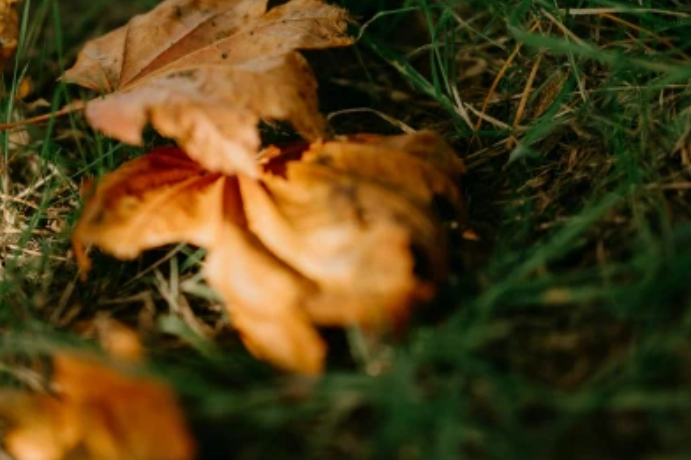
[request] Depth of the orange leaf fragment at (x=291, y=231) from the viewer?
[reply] About 0.315 metres from the camera.
